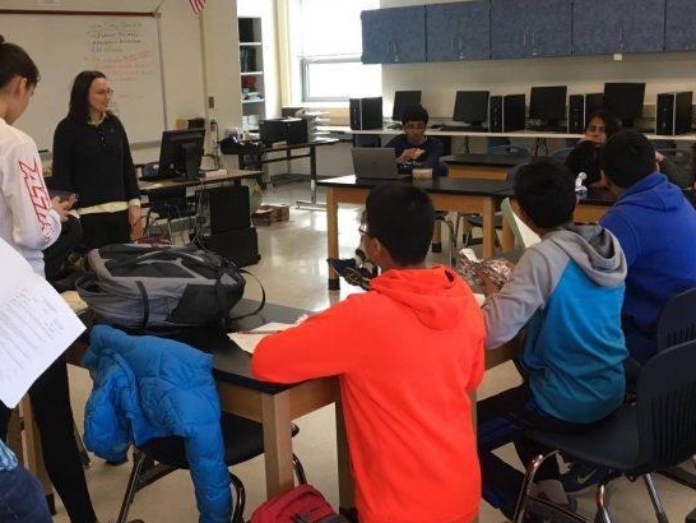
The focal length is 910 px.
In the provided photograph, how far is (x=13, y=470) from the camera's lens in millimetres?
1503

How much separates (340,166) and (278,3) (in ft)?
7.30

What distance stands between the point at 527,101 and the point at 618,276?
7.38 metres

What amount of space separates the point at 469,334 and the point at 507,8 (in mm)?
7823

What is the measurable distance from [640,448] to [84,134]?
3121 millimetres

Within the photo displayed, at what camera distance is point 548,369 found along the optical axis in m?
2.51

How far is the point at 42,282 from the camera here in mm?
1777

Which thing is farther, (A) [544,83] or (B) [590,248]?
(A) [544,83]

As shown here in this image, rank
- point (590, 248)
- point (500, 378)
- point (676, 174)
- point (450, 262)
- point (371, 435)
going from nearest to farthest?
point (371, 435), point (590, 248), point (500, 378), point (676, 174), point (450, 262)

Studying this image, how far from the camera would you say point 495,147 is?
9.26 m

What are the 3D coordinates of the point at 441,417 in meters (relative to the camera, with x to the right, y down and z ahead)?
(0.21, 0.35, 2.07)

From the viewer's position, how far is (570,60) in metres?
9.36

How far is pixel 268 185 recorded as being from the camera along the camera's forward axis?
35.4 ft

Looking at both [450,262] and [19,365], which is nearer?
[19,365]

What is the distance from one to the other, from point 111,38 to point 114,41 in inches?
1.2

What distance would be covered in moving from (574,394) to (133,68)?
257 inches

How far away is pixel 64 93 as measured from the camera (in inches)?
298

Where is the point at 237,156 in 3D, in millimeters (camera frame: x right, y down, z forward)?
(-1142, -1088, 9337)

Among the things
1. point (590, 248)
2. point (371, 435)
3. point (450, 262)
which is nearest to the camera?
point (371, 435)

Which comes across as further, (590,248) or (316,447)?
(316,447)

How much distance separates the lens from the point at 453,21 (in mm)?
9759

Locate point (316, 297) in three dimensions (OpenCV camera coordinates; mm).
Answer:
(-200, 231, 5783)

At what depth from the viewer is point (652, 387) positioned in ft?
7.11
